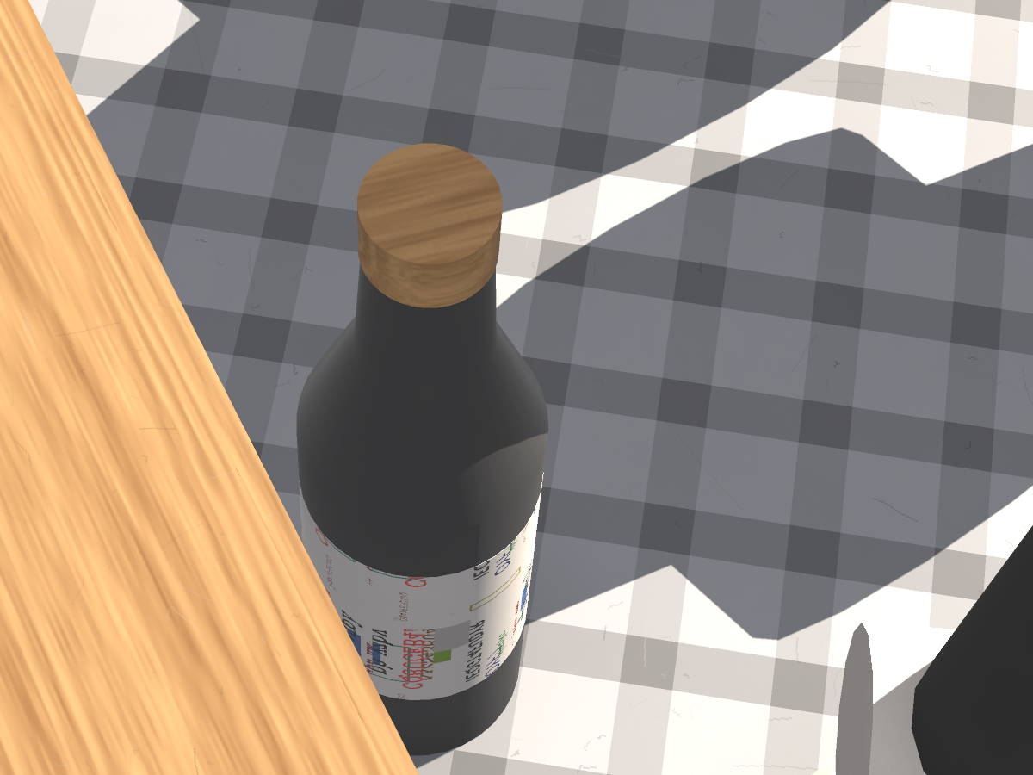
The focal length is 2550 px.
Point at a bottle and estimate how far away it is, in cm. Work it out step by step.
Position in the image: (426, 454)
Endpoints: (298, 454), (546, 444)
Size in the image = √((546 − 298)² + (454 − 444)²) = 248 px
Physical size ≈ 5.8 cm
Depth = focal length × physical size ÷ size in the image = 2550 × 5.8 ÷ 248 = 59.6 cm
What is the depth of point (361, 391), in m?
0.572
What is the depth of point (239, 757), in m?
0.372
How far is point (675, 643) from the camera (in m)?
0.733
